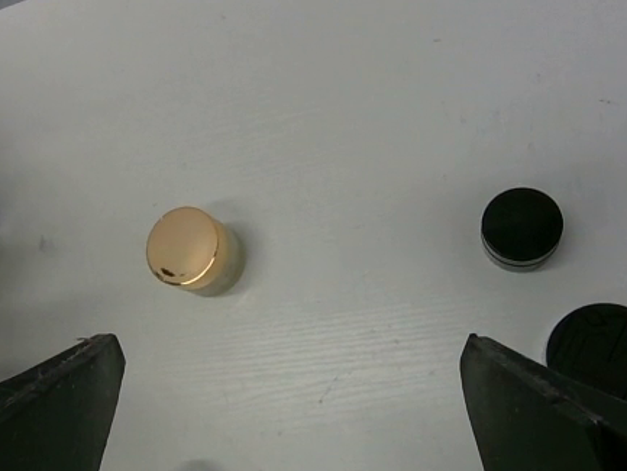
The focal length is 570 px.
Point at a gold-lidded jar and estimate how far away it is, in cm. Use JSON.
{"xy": [194, 251], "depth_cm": 38.0}
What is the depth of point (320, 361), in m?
0.384
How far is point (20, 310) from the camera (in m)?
0.475
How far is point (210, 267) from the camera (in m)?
0.376
